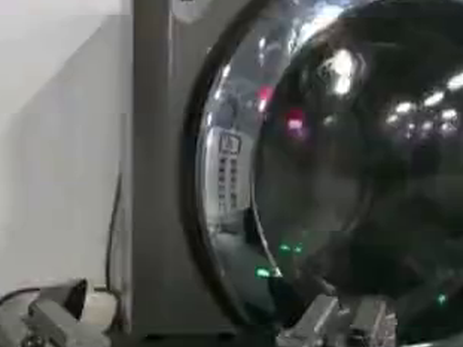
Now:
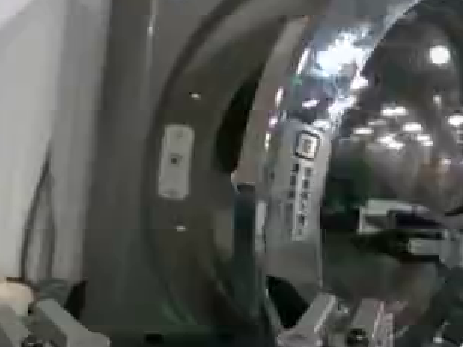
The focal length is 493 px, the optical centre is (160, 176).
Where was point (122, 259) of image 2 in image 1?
[167, 262]
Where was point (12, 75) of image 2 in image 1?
[80, 104]
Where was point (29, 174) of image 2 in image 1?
[103, 192]
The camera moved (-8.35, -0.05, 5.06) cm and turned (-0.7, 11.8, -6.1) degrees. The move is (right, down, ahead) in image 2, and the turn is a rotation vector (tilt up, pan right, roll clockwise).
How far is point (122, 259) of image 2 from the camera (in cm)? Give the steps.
Same point in image 1: (167, 262)
Lens distortion: small
Without the rotation = (167, 262) rotated by (0.7, -11.8, 6.1) degrees = (55, 252)
Parallax in x = 55 - 122 = -67 px
Pixels from centre = 55 - 160 = -105 px
Depth = (focal length * move right - pixels from centre * move ahead) / parallax = (493 * (-8.35) - (-105) * 5.06) / (-67) = (-4116.55 - (-531.3)) / (-67) = -3585.25 / (-67) = 53.5 cm
